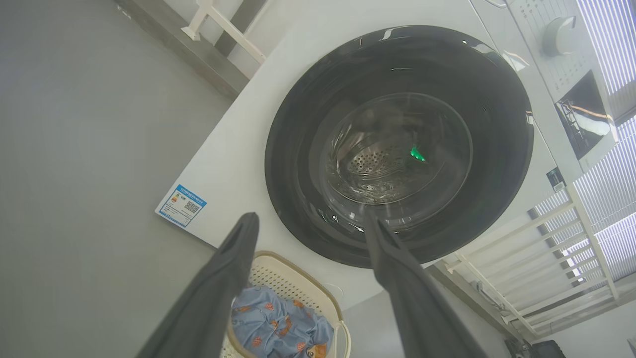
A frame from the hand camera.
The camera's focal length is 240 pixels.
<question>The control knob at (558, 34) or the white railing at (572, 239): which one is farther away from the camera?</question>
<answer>white railing</answer>
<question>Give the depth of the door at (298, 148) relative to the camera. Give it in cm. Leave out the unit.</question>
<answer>41.6</answer>
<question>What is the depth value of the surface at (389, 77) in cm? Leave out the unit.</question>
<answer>37.0</answer>
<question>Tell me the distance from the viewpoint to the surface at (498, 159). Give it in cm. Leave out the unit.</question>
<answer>43.5</answer>
